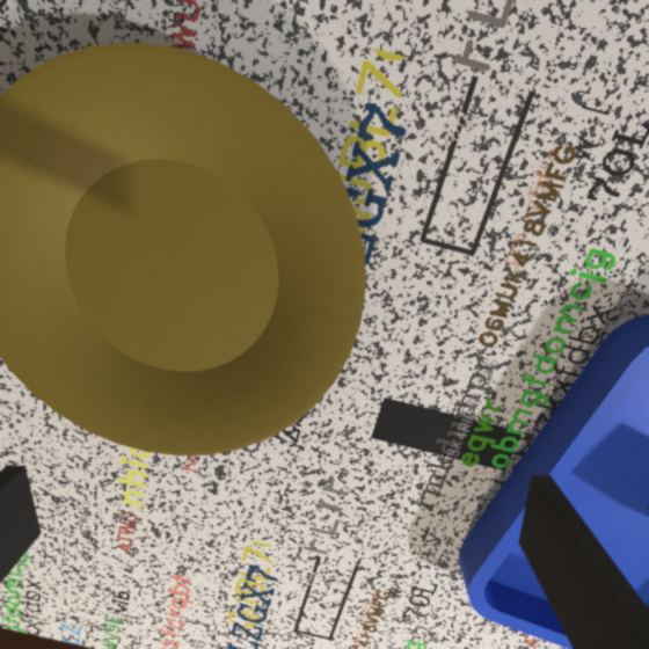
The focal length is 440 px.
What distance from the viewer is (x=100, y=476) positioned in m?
0.211

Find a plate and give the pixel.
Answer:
(170, 250)

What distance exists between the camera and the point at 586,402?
16.9cm

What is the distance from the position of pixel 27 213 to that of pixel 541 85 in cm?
18.4

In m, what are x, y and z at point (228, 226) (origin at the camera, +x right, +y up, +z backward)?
(-0.035, 0.036, -0.163)

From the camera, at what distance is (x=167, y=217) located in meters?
0.163

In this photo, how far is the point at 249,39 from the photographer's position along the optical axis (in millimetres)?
146

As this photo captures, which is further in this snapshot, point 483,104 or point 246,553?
point 246,553

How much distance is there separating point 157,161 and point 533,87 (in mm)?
131

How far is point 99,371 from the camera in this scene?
181mm

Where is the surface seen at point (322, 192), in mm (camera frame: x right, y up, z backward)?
(-1, 44, -147)

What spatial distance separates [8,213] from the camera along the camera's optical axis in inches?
6.21

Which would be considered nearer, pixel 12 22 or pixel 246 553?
pixel 12 22

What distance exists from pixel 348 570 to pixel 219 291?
6.13 inches

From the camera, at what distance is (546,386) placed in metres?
0.182

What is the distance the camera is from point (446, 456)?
0.196 meters

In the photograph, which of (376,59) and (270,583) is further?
(270,583)

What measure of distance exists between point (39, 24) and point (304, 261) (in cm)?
11.8
